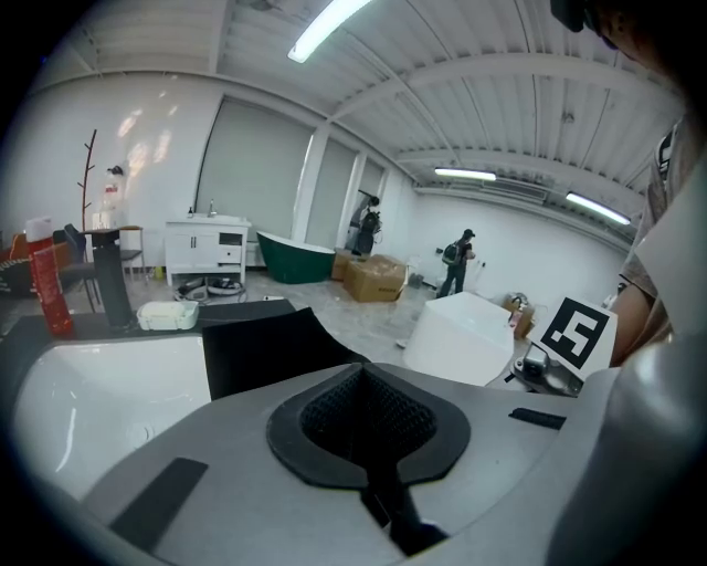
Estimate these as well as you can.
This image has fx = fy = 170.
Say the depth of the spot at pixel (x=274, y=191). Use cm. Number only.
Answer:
236.9
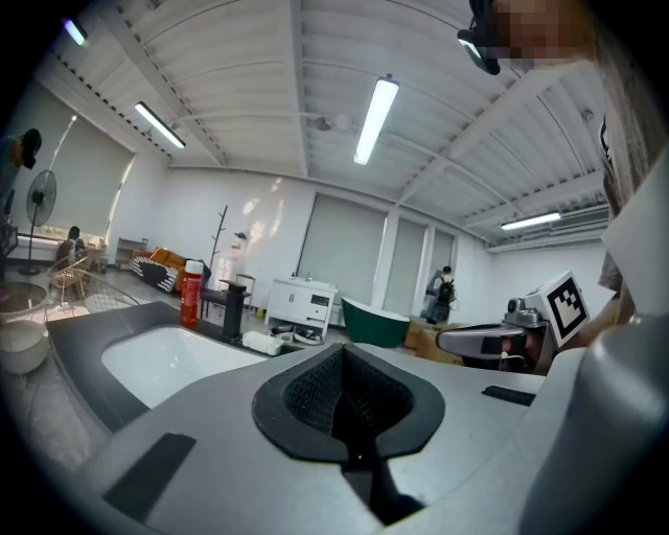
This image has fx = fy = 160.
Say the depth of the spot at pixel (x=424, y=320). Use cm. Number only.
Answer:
268.8
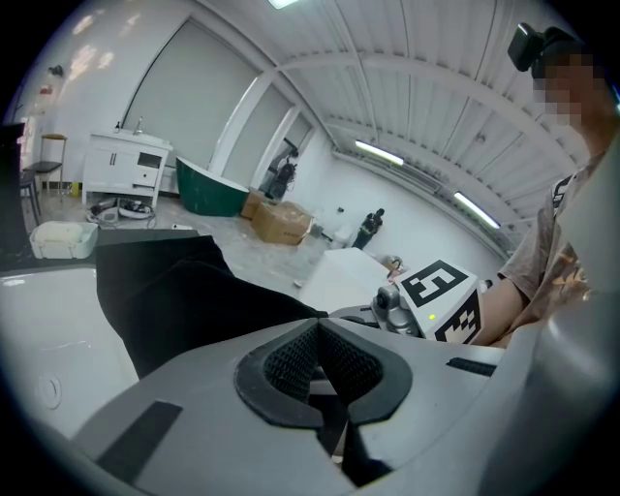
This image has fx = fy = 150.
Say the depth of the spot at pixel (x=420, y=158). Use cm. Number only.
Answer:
230.6
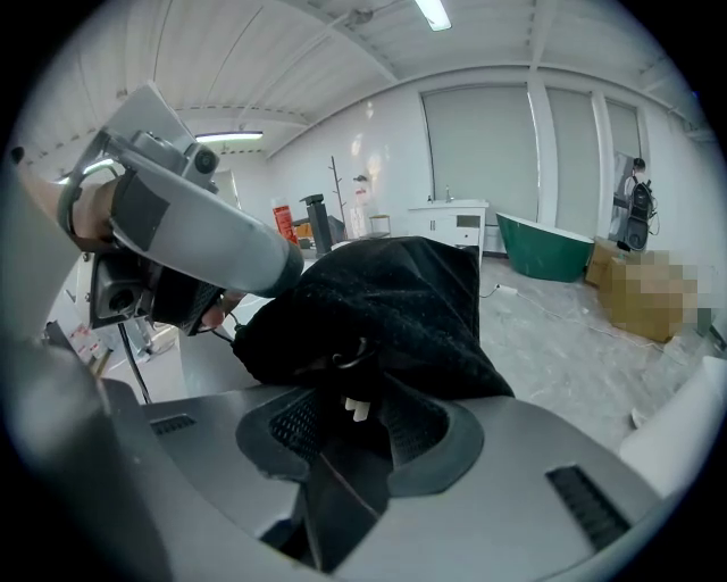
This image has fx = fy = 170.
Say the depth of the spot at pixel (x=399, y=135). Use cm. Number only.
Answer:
213.2
